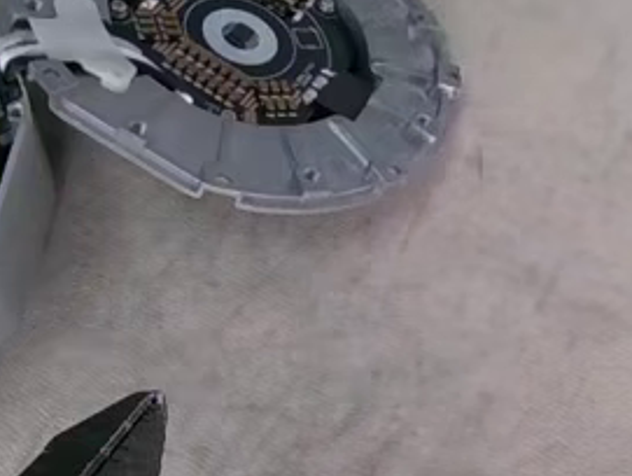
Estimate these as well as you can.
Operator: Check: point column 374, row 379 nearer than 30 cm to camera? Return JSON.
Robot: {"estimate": true}
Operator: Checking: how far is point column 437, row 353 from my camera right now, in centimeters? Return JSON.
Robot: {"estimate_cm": 17.4}
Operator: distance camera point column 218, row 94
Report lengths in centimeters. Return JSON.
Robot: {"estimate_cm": 17.9}
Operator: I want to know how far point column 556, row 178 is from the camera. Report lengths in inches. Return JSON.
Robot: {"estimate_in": 7.6}
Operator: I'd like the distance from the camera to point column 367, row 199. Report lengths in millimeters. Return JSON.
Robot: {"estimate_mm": 177}
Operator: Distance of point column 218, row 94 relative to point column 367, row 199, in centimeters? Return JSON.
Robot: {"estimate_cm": 3.5}
